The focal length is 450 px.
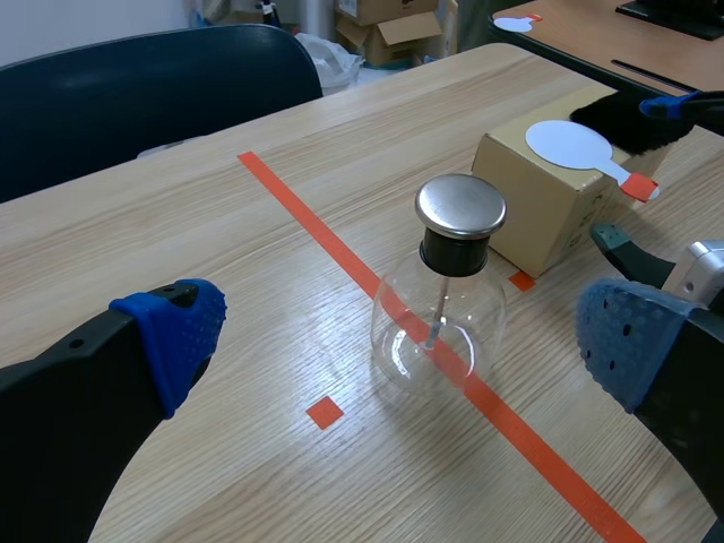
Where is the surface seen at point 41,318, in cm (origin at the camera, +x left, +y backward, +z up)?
(27.1, -36.8, -3.2)

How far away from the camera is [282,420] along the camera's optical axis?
0.32m

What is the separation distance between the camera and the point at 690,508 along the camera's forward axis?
28.5cm

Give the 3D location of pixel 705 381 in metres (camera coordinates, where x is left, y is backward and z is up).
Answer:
(-0.058, -0.076, -0.017)

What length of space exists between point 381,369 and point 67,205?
1.242 ft

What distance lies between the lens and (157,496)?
0.28 m

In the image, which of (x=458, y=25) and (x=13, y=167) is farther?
(x=458, y=25)

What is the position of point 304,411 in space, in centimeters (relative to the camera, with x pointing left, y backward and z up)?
(4.4, -32.2, -9.5)

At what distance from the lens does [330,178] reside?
0.50m

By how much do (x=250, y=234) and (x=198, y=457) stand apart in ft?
0.71

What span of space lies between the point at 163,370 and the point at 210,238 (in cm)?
36.7

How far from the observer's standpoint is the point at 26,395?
6.2 cm

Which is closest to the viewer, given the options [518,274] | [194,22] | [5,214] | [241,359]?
[241,359]

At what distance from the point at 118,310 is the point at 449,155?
500 mm

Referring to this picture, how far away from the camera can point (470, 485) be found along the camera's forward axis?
29.1cm

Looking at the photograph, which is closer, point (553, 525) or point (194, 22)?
point (553, 525)

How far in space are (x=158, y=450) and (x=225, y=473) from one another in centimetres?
5.0

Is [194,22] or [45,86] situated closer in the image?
[45,86]

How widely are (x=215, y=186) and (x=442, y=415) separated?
341mm

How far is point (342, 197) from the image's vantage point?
479 mm

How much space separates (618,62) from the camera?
2.367ft

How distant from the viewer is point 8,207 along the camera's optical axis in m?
0.46

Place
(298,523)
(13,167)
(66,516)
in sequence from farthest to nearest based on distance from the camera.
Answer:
(13,167)
(298,523)
(66,516)
